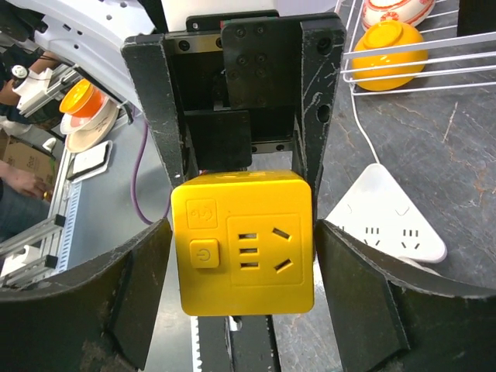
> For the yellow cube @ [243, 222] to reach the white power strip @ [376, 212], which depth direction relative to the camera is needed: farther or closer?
farther
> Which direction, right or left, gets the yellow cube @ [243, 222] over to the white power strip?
right
